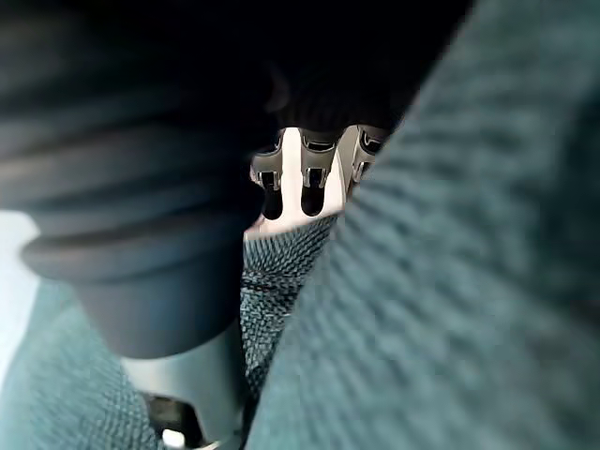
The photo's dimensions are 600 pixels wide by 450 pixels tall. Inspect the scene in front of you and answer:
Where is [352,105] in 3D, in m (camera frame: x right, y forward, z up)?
(0.015, 0.070, 0.033)

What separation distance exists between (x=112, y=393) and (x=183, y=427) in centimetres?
5.1

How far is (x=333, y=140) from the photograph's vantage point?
13.6 centimetres

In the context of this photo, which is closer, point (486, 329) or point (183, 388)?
point (486, 329)

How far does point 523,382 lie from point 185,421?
6.7 centimetres

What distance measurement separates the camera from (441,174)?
4.9cm

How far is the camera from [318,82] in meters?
0.062

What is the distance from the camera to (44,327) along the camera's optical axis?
0.138 metres

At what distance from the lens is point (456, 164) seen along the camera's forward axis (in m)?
0.048

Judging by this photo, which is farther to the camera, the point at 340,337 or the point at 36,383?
the point at 36,383

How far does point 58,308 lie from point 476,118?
190 mm

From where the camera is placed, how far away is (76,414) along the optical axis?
0.318 ft

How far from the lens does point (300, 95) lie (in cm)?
6.3

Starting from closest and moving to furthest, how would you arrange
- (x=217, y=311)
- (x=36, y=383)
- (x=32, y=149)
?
(x=32, y=149)
(x=217, y=311)
(x=36, y=383)

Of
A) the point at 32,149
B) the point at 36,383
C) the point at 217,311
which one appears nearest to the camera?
the point at 32,149

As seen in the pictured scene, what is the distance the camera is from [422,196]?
0.051 metres

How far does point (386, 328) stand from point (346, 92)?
53 millimetres

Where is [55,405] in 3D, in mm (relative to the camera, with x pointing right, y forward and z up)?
(-87, 102, -62)

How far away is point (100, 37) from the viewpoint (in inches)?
1.33

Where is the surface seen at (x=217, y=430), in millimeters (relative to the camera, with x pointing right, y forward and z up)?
(-19, 72, -49)

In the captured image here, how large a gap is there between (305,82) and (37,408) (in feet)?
0.467
